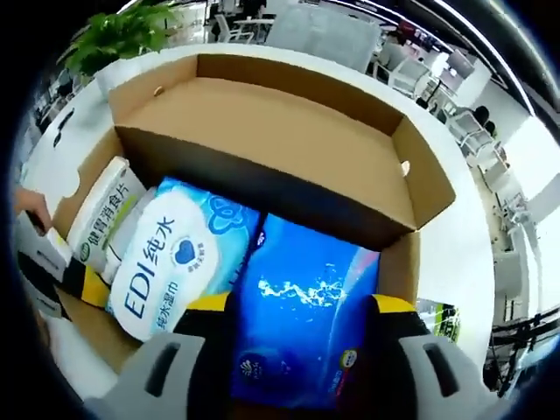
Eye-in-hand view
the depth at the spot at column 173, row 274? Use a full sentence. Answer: In camera coordinates, the spot at column 173, row 274 has a depth of 9.1 centimeters.
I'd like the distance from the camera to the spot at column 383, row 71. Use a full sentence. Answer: The depth of the spot at column 383, row 71 is 151.8 centimeters.
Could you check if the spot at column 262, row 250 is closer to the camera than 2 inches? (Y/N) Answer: N
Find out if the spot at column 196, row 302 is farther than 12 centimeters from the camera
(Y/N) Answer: N
